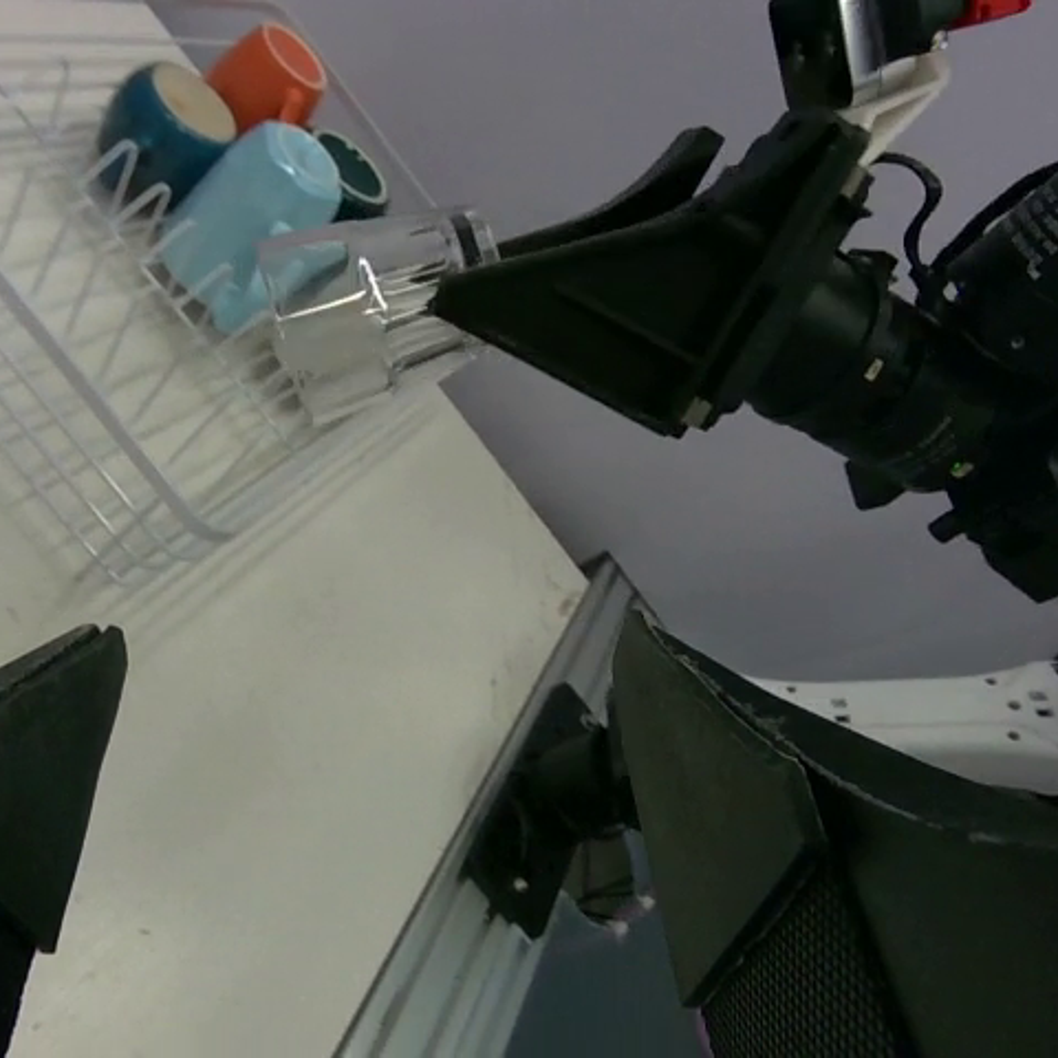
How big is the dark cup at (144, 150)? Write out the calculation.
Actual size ≈ 9.7 cm
Endpoints: (108, 190), (205, 84)
Size in pixels = sqrt((205 - 108)^2 + (190 - 84)^2) = 144 px
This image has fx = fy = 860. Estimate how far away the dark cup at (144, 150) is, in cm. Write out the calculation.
Depth = focal length * actual size / size in pixels = 860 * 9.7 / 144 = 57.9 cm
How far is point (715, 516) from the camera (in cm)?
78.9
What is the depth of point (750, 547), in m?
0.789
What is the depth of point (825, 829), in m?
0.081
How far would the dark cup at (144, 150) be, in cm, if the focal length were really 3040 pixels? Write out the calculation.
Depth = focal length * actual size / size in pixels = 3040 * 9.7 / 144 = 204.8 cm
